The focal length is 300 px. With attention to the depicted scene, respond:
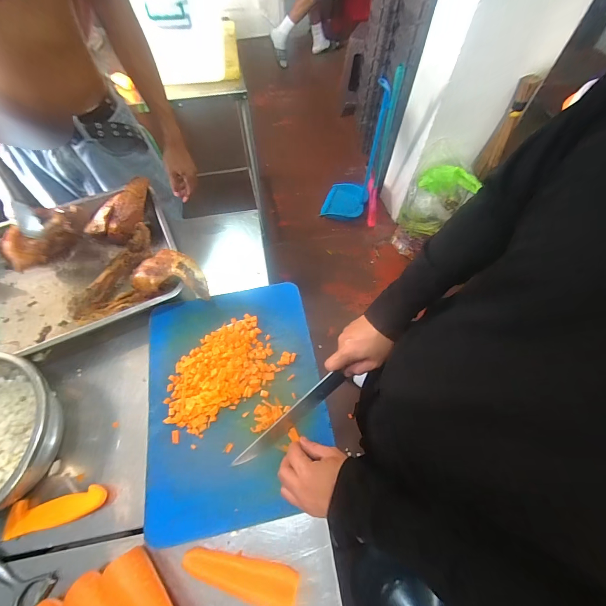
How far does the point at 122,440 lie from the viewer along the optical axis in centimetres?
50.8

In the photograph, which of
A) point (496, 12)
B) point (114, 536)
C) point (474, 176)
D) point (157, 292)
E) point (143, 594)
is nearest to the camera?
point (143, 594)

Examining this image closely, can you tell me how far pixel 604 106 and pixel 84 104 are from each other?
1546 millimetres

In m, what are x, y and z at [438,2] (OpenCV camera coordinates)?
(0.521, -1.155, 1.159)

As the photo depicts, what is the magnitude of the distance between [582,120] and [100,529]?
170.4cm

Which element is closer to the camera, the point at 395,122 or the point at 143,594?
the point at 143,594

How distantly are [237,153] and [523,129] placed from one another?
1444mm

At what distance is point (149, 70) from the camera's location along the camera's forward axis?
68.0 cm

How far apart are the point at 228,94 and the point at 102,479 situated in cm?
117.5

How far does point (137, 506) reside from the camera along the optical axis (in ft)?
1.533

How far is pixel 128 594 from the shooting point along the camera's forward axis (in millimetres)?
385

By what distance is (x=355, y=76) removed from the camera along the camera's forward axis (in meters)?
1.880

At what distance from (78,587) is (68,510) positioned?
0.100 meters

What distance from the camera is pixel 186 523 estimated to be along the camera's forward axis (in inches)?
16.88

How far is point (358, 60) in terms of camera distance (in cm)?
181.8

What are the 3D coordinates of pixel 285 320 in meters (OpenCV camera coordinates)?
(-0.034, 0.035, 0.589)

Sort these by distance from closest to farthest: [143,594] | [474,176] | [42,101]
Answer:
[143,594] → [42,101] → [474,176]

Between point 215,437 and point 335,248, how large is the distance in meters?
1.386

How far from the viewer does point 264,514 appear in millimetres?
445

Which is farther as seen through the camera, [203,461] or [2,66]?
[2,66]

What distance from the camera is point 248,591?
0.416 metres

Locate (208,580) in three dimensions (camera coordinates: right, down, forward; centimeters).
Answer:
(-13.2, 38.8, 42.1)
